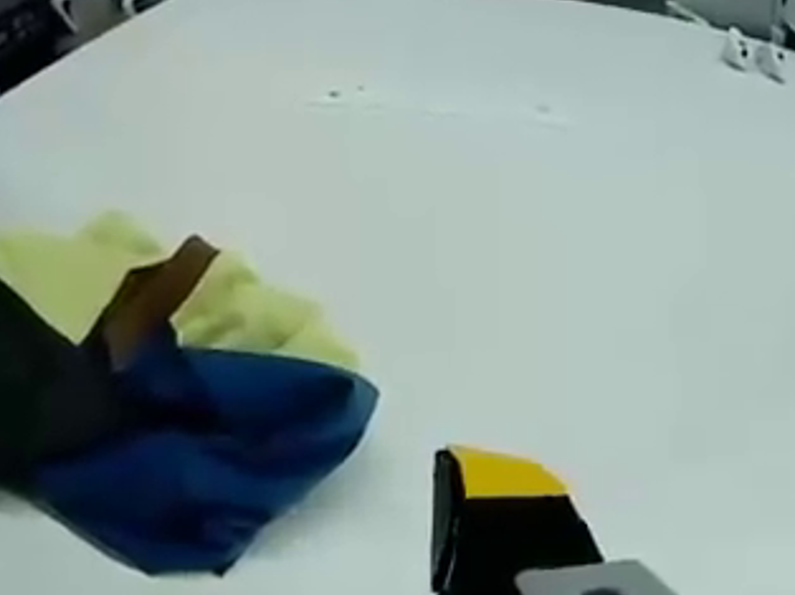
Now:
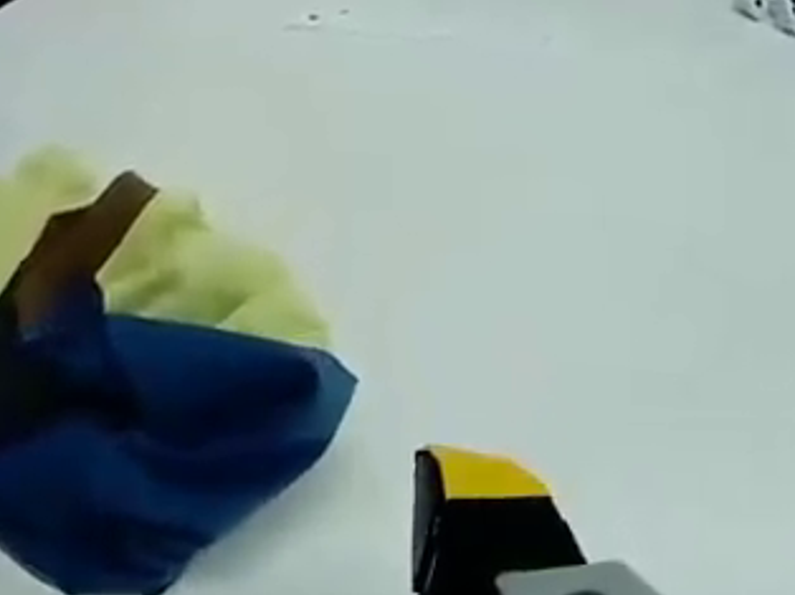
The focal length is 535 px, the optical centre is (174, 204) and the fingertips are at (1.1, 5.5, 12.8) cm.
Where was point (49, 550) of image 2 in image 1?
[134, 537]
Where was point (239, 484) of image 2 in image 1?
[293, 472]
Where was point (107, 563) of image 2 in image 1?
[185, 544]
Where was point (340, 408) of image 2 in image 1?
[367, 414]
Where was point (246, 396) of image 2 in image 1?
[296, 406]
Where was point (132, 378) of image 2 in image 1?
[211, 395]
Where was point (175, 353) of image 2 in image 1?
[241, 375]
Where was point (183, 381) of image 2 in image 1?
[248, 395]
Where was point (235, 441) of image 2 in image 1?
[288, 439]
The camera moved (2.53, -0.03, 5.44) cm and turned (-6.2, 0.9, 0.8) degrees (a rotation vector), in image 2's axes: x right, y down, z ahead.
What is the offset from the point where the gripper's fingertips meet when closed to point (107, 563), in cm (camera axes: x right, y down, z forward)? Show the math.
In image 1: (185, 544)
Lens distortion: large, but it mostly cancels out here
Corrected for the turn = (185, 544) rotated by (6.2, -0.9, -0.8) degrees = (180, 467)
Shift in y = 467 - 563 = -96 px
Pixels from centre = 467 - 204 = 263 px
Depth = (focal length · move down - pixels from centre · move ahead) / shift = (535 · (-0.03) - 263 · 5.44) / (-96) = (-16.05 - 1430.72) / (-96) = -1446.77 / (-96) = 15.1 cm
Right of the camera ≈ -2.3 cm
Down from the camera ≈ 12.2 cm
From the fingertips = (right, down, depth) - fingertips = (-2.3, 12.2, 15.1) - (1.1, 5.5, 12.8) = (-3.4, 6.7, 2.3) cm
Would the fingertips close on that exact spot? no
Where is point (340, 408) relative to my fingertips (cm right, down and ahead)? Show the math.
In image 1: (367, 414)
Lens distortion: too large to triangulate
Depth ≈ 13.8 cm
Right of the camera ≈ 4.7 cm
Down from the camera ≈ 5.8 cm
From the fingertips = (right, down, depth) - fingertips = (4.7, 5.8, 13.8) - (1.1, 5.5, 12.8) = (3.6, 0.3, 1.0) cm
Would the fingertips close on that exact spot? maybe
